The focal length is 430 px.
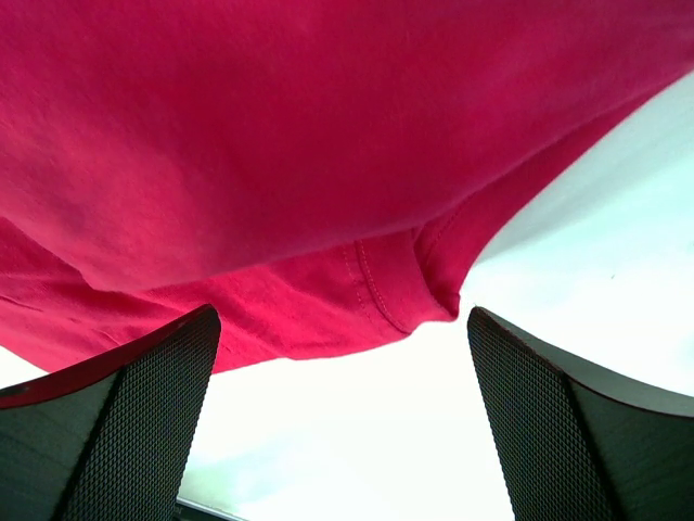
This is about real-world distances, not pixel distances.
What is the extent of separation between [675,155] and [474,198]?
60mm

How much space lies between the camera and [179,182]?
130mm

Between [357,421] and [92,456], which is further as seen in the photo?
[357,421]

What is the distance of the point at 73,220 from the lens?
5.43 inches

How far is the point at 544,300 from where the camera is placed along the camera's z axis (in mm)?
172

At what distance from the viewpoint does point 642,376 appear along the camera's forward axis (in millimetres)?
205

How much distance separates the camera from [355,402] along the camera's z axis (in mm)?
234

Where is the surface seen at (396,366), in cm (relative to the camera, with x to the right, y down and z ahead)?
(2.3, 5.2, 20.8)

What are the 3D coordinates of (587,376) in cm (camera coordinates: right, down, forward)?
(4.8, 2.3, 8.4)

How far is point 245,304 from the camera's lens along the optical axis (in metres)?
0.174

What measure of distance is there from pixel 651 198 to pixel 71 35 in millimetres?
177

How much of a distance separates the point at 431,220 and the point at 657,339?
4.95 inches

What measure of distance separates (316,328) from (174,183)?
0.264 feet

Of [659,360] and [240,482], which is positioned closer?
[659,360]

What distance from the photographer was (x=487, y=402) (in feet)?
0.424

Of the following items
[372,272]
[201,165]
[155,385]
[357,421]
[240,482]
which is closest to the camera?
[155,385]

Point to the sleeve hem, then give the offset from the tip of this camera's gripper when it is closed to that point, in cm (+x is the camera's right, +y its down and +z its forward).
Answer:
[380,287], offset (1.4, -0.8, 0.7)

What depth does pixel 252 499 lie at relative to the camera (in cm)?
35.2
